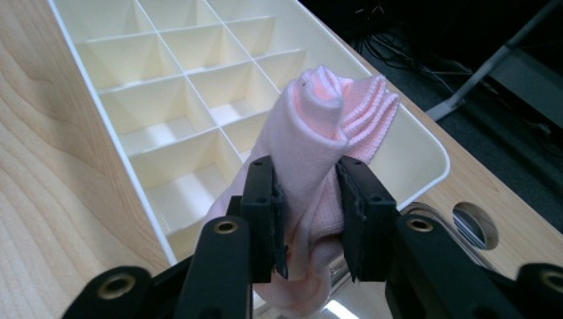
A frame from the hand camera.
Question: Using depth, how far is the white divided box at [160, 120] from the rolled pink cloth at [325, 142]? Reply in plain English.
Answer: It comes to 207 millimetres.

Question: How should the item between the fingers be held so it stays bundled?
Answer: Keep a gentle, steady pinch around its middle.

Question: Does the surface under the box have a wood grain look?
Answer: Yes, it has a light wood grain look.

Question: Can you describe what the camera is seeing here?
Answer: A black two-fingered gripper is holding a bundled piece of pink fabric above a light wooden surface. Behind it is an off-white box divided into square compartments. Dark flooring and some cables show at the upper right.

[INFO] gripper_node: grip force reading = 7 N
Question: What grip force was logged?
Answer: The logged grip force was 7 N.

